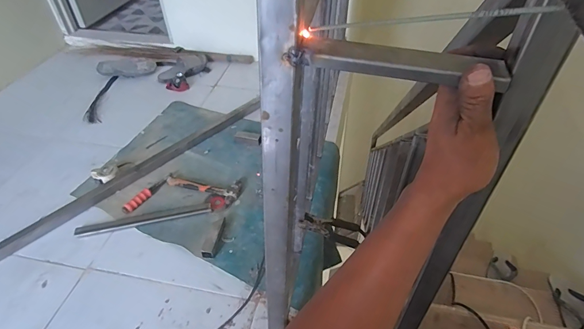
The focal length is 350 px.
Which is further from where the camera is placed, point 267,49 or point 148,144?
point 148,144

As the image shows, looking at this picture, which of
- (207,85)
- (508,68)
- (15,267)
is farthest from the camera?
(207,85)

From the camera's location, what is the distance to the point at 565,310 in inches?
44.83

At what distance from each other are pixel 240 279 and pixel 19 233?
0.695 metres

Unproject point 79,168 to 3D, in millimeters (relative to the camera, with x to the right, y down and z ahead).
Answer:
(-782, 16, 1302)

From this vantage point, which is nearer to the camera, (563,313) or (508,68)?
(508,68)

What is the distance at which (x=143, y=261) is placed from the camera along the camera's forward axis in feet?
3.358

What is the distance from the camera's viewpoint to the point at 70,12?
206.4cm

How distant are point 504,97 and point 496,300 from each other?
1138 mm

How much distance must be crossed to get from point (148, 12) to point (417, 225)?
2.660 metres

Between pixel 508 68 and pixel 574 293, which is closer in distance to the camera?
pixel 508 68

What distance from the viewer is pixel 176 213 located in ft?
3.767

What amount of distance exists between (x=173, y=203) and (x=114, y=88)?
86.4 cm

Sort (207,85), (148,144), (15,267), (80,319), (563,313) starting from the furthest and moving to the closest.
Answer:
(207,85)
(148,144)
(563,313)
(15,267)
(80,319)

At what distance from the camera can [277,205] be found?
439mm

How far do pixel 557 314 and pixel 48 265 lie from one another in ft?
5.158

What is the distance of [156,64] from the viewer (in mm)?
1815

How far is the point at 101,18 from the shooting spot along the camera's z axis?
224.3 centimetres

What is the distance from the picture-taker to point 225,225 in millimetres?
1102

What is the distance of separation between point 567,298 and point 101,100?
198.1 cm

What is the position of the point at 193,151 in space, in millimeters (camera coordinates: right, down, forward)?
(-385, -51, 1383)

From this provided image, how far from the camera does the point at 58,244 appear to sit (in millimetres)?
1056

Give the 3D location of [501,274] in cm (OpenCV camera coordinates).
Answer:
(89.6, 46.8, 151.4)
